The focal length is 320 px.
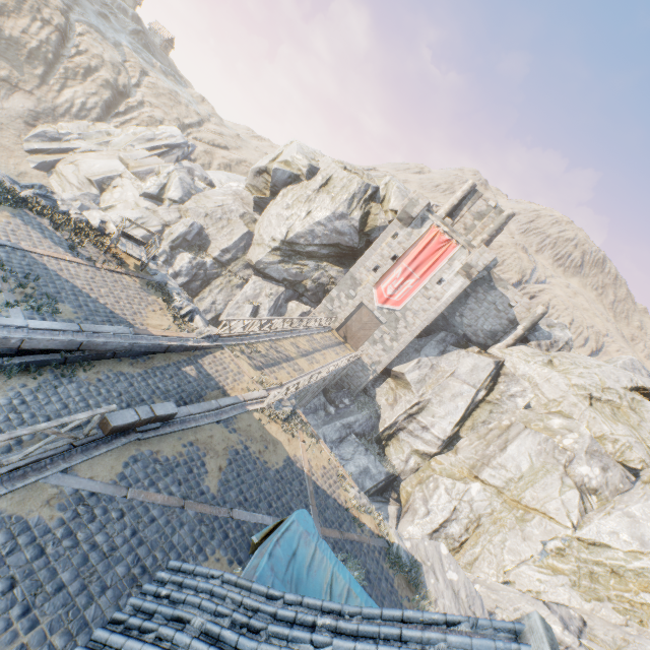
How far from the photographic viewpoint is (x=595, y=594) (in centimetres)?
1554

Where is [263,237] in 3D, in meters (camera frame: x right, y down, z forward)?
(-6.63, -9.48, 35.06)

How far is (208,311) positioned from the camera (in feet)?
108

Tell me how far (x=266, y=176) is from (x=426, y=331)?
26.2m

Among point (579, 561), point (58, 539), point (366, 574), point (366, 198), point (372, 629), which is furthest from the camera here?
point (366, 198)

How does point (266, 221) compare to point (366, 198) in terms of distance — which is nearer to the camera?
point (366, 198)

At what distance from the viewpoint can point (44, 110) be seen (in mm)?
37312

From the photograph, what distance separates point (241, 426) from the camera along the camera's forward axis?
1227 centimetres

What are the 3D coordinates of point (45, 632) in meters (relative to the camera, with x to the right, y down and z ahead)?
(-4.50, 4.94, 5.23)

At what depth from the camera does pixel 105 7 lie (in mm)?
64875

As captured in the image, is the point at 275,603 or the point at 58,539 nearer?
the point at 275,603

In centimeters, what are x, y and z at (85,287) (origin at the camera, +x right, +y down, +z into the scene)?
(-892, -138, 1212)

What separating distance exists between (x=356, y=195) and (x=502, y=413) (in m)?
24.2

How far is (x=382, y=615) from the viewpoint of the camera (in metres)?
3.05

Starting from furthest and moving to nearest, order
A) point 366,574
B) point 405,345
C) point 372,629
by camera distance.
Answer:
point 405,345 > point 366,574 > point 372,629

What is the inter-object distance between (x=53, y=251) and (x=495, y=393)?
3060 cm

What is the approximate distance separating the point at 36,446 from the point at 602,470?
2737 cm

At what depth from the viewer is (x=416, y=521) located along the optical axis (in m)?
21.5

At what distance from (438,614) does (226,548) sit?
7.11m

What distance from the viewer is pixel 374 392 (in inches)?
1238

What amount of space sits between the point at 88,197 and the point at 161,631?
40961mm

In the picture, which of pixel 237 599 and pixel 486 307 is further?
pixel 486 307

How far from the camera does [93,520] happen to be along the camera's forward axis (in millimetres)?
6812
